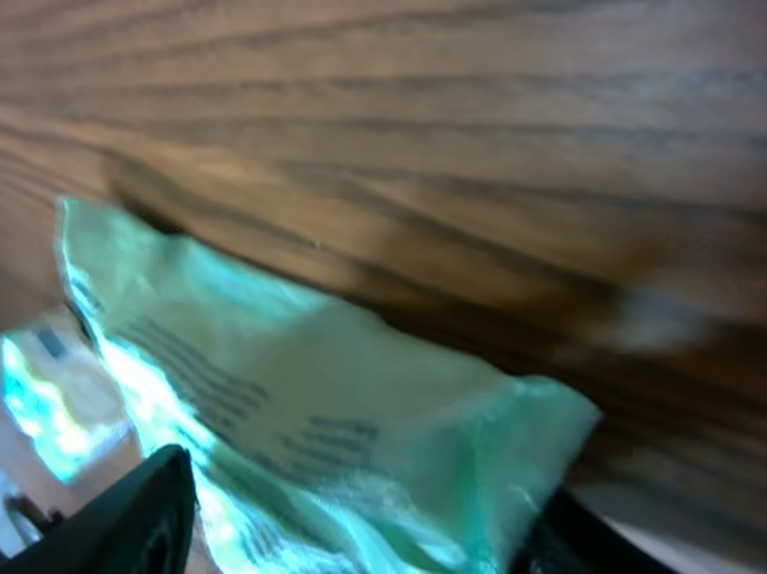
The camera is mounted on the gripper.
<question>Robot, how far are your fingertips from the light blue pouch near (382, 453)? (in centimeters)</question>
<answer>About 2.0 centimeters</answer>
